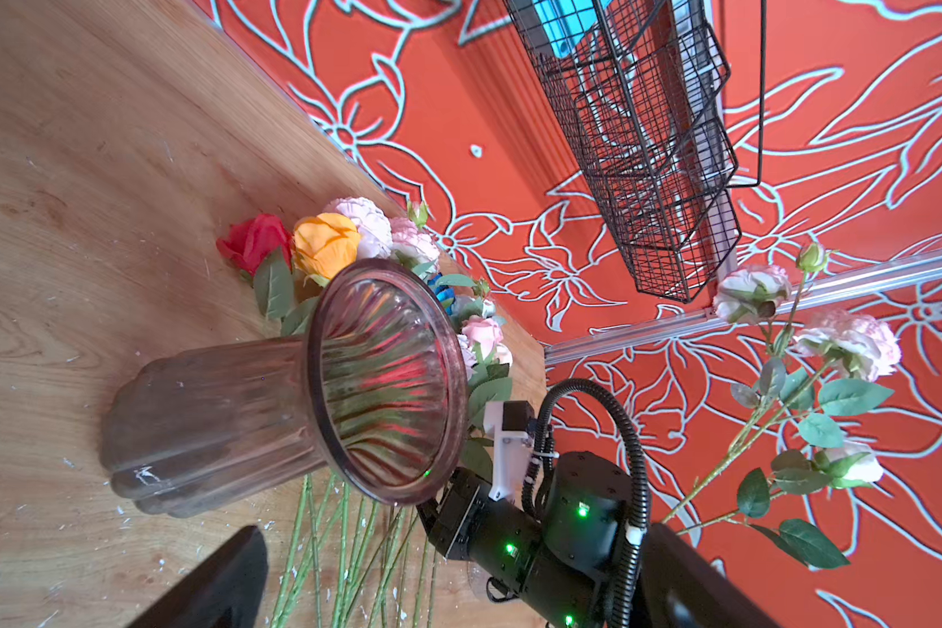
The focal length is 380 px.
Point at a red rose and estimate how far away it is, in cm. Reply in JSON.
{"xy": [256, 236], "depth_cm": 31.9}
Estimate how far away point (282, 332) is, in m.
0.34
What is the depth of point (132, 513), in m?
0.24
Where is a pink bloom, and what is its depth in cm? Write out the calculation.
Location: (858, 340)
Edge pixels: (839, 368), (861, 314)
Size in the image = √((861 − 839)² + (368 − 314)²) = 58 px
True size ≈ 5.3 cm
Distance = focal length × true size ÷ size in the image = 380 × 5.3 ÷ 58 = 34.7 cm
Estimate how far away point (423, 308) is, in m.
0.20
